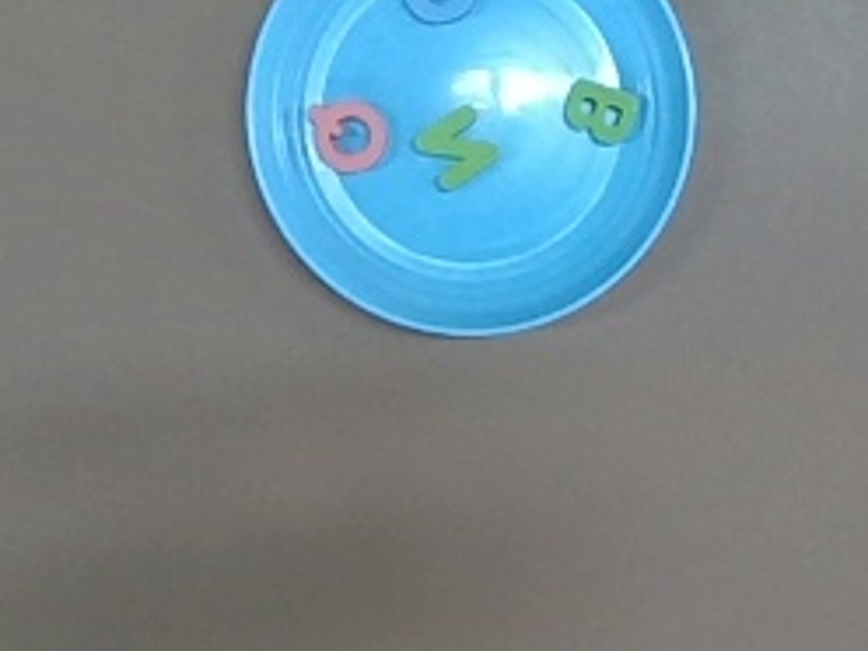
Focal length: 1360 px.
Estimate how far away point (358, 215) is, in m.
0.62
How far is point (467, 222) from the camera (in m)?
0.62
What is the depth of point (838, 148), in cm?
62.5
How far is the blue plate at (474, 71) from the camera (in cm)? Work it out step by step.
Actual size ~ 20.0 cm
Edge pixels: (246, 110), (694, 110)
Size in the image = 694 - 246 = 448 px
Distance from the camera = focal length * actual size / size in the image = 1360 * 20.0 / 448 = 60.7 cm
